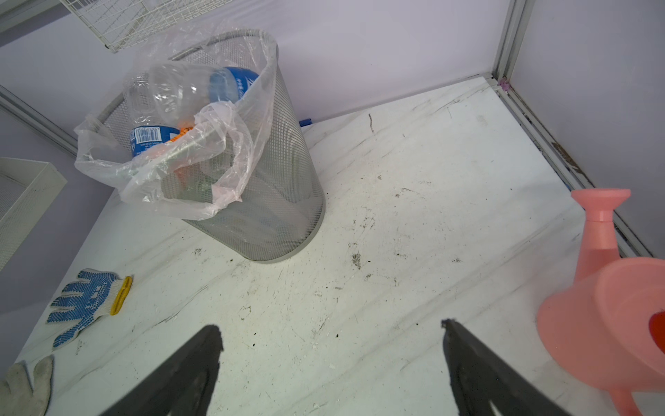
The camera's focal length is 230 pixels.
At what distance from the camera does the pink watering can at (601,322) appear? Tell me briefly.
Maybe 19.8 cm.
Looking at the image, how far left or right of the fingertips is the pink watering can at (601,322)? Tell me briefly.
About 23.4 cm to the right, I think.
